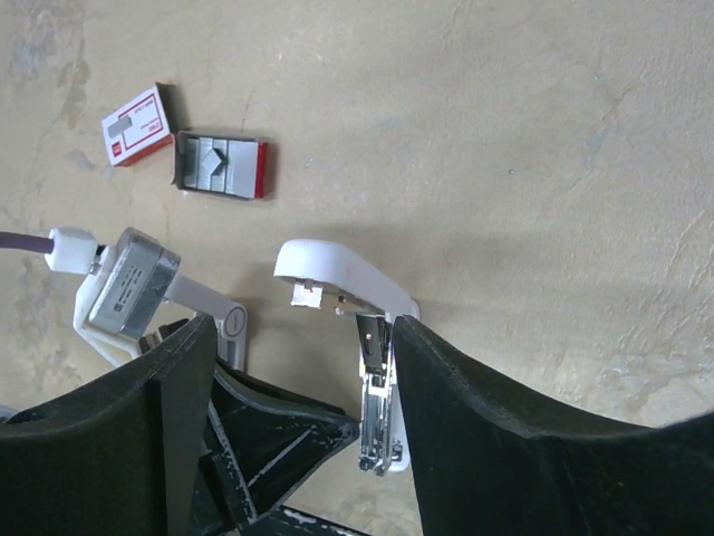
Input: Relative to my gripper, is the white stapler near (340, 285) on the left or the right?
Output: right
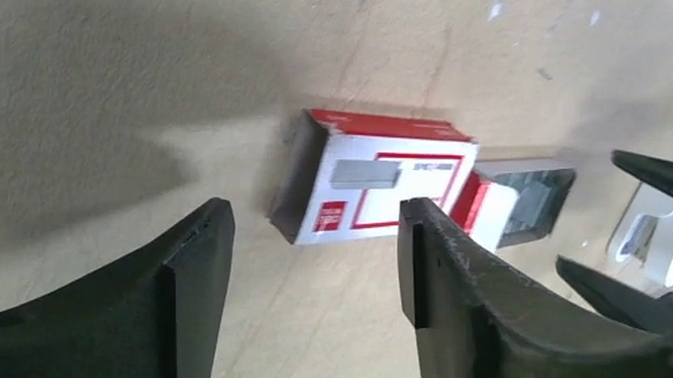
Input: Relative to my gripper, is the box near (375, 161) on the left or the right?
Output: right
